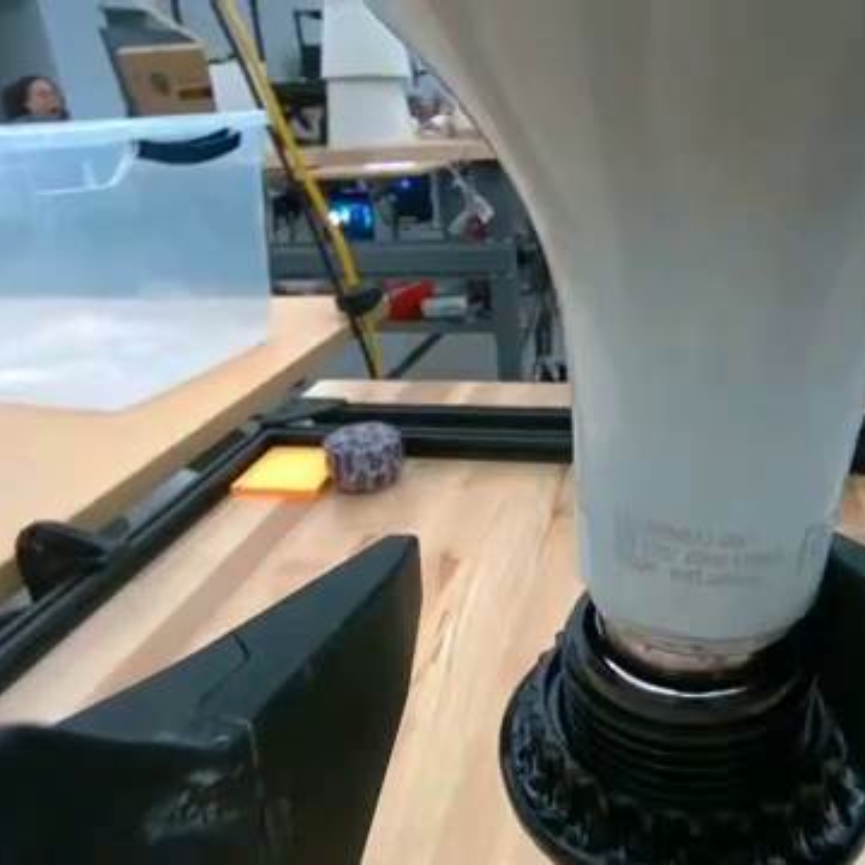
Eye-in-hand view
Which way and how far, on each of its three axes, should the hand travel to reach the bulb located at [753, 145], in inches?
Answer:
right: 0.3 inches, then up: 2.2 inches, then back: 1.2 inches
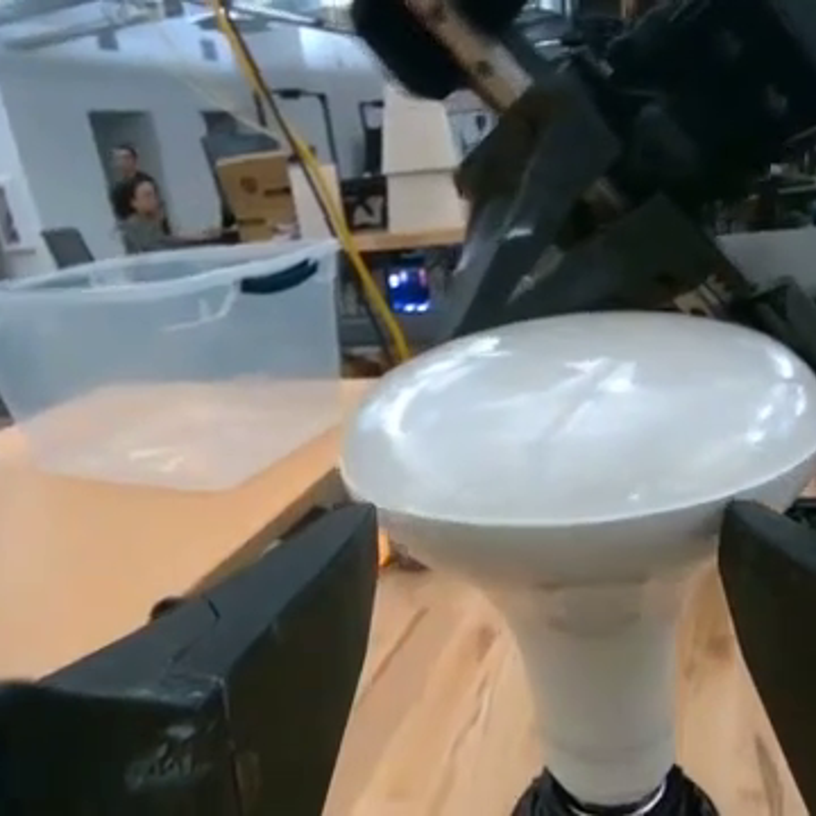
Which way and how far, on each of its three axes, should the hand travel to reach the bulb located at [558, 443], in inches?
Answer:
right: 0.1 inches, then up: 0.3 inches, then forward: 0.7 inches
